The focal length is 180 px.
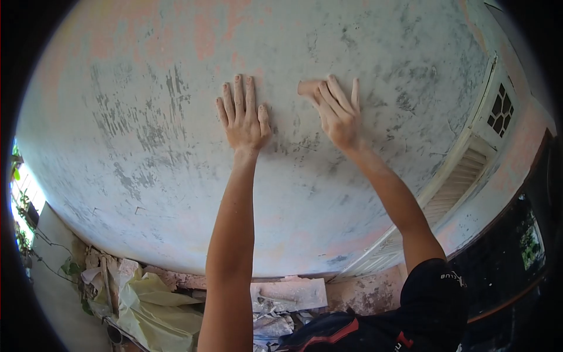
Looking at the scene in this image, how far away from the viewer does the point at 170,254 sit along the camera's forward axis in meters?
0.906

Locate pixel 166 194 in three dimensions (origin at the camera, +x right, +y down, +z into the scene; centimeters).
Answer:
(-40.9, 4.2, 50.8)

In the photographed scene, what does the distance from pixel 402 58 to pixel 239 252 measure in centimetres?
51.5

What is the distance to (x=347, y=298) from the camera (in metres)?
1.602

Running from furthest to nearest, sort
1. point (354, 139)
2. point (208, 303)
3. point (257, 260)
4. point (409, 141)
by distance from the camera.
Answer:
point (257, 260) > point (409, 141) > point (354, 139) > point (208, 303)

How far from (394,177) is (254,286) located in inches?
49.73

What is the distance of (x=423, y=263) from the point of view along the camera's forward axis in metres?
0.220

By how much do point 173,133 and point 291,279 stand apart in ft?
4.276

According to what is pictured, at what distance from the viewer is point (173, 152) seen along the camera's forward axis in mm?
398

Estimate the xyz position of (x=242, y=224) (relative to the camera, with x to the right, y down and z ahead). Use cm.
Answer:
(-7.6, 7.2, 29.2)

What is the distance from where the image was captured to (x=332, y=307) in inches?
60.17

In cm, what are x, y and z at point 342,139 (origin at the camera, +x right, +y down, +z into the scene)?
(11.3, -8.5, 34.8)

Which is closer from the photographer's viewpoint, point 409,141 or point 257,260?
point 409,141

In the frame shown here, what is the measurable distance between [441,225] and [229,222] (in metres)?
1.625

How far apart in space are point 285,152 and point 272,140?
52 millimetres

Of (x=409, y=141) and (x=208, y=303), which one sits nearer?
(x=208, y=303)

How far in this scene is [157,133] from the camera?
13.57 inches

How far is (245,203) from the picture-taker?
32.0cm

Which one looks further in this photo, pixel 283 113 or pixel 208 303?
pixel 283 113

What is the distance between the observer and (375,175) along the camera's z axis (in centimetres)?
35.8

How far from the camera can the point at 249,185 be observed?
1.132 feet

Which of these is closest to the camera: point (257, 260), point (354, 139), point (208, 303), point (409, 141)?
point (208, 303)

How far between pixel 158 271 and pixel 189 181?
1350mm
